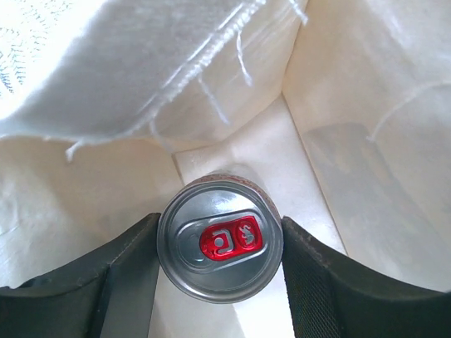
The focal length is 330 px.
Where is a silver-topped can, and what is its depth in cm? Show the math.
Pixel: (220, 243)
Opposite edges: (188, 184), (252, 295)
Apparent size = √((252 − 188)² + (295 − 184)²) = 128 px
Actual size ≈ 5.2 cm
Depth = focal length × actual size / apparent size = 330 × 5.2 / 128 = 13.4 cm
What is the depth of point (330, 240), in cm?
28.4
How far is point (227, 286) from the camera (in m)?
0.132
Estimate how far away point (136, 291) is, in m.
0.106
